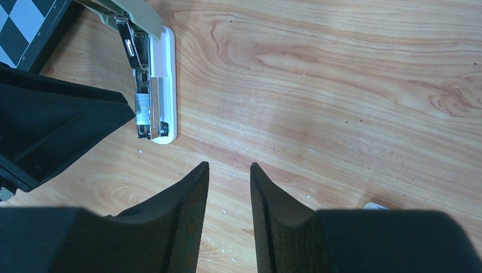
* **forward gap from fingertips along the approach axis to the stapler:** 9.1 centimetres.
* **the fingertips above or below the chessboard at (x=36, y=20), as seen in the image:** Below.
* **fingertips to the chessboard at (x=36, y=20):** 24.9 centimetres.
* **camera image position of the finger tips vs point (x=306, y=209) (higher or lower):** Higher.
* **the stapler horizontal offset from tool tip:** Left by 7.1 centimetres.
